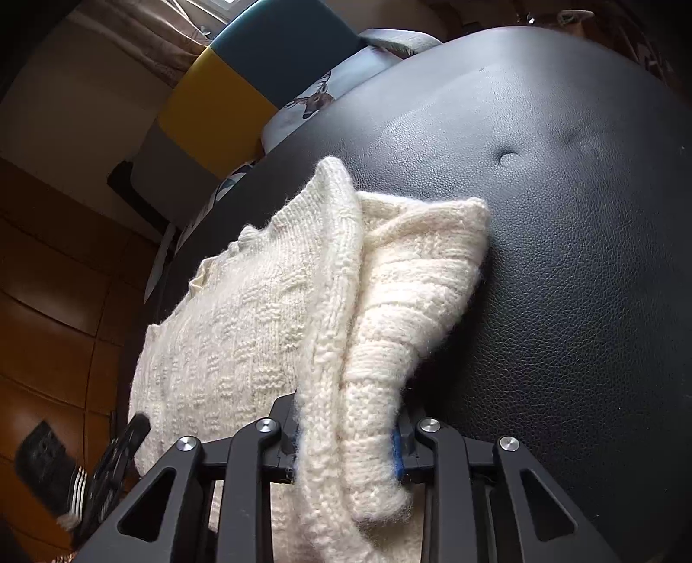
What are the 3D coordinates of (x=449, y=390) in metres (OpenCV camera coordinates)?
(0.045, 0.038, 0.103)

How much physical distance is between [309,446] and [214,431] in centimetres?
9.5

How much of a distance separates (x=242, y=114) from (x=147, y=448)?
960 millimetres

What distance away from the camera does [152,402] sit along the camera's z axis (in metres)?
0.212

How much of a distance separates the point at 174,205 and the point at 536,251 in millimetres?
1283

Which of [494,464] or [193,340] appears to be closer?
[494,464]

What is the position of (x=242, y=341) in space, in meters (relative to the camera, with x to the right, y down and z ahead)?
(-0.058, 0.022, 0.142)

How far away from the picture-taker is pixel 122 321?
3.525 feet

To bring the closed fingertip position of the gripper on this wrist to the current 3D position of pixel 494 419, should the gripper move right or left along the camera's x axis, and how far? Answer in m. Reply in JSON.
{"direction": "right", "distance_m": 0.059}

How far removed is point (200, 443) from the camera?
68 millimetres

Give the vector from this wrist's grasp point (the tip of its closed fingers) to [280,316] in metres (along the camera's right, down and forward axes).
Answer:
(-0.035, -0.029, 0.007)

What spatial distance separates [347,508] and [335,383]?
4.2cm

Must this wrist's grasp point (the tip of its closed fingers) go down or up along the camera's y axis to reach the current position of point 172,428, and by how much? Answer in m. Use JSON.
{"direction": "down", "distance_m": 0.064}

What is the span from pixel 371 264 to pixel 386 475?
82 millimetres

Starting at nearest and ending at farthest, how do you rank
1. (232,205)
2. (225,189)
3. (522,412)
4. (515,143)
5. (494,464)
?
1. (494,464)
2. (522,412)
3. (515,143)
4. (232,205)
5. (225,189)

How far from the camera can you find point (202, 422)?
0.138 meters

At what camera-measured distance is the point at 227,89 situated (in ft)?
2.020

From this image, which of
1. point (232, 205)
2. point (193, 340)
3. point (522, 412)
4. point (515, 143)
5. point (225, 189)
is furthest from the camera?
point (225, 189)

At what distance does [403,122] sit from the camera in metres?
0.192

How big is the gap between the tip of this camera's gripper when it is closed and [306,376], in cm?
4.5

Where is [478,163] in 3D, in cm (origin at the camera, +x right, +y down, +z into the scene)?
(8.2, -8.4, 13.2)

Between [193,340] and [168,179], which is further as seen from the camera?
[168,179]

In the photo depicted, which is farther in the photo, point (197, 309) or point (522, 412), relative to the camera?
point (197, 309)

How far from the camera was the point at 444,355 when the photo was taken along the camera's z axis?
111mm

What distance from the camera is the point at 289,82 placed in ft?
2.064

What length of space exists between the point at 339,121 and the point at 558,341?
31.3 cm

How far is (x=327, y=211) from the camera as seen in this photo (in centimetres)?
14.8
